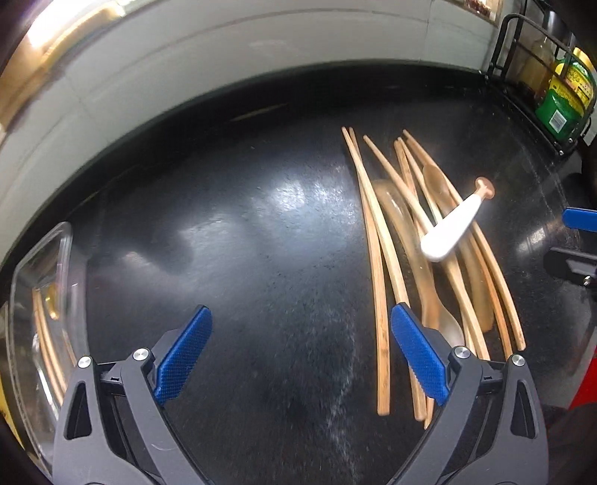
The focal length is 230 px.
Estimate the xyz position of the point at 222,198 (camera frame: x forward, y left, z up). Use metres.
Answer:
(0.181, 0.063, 0.037)

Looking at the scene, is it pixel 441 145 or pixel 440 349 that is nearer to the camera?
pixel 440 349

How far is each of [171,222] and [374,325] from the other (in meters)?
0.177

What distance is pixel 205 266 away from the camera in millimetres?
156

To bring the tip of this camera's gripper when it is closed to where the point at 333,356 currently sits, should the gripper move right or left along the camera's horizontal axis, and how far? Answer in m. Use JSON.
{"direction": "right", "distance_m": 0.021}

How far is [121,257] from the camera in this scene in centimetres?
16.4

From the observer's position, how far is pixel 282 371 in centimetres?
12.5

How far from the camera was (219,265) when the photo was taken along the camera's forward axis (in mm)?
156

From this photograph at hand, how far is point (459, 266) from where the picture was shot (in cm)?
13.6

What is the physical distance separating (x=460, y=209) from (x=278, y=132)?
0.181 m

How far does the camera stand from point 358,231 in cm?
16.1

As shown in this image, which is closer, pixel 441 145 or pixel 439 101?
pixel 441 145

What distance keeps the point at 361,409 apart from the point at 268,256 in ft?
0.393

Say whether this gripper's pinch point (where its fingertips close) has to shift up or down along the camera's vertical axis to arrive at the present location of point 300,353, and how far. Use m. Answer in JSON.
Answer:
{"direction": "down", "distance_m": 0.033}

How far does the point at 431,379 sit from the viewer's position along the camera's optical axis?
62 mm

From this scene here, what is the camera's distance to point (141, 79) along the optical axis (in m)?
0.146

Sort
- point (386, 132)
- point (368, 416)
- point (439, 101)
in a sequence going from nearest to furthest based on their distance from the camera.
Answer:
point (368, 416)
point (386, 132)
point (439, 101)

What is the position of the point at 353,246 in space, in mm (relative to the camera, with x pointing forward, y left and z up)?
(157, -38, -2)

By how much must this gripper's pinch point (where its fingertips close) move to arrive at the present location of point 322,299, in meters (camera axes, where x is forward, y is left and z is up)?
(0.012, -0.015, -0.002)

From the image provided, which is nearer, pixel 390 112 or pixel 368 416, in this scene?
pixel 368 416

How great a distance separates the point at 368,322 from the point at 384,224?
0.219 feet

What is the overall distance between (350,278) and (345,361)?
5.4 cm

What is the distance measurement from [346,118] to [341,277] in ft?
0.565

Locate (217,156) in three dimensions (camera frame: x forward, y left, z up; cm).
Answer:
(20.4, 8.0, 8.5)

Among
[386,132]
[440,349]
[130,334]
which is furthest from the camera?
[386,132]

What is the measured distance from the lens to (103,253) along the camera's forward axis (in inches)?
6.60

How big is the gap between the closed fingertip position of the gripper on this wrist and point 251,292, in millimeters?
36
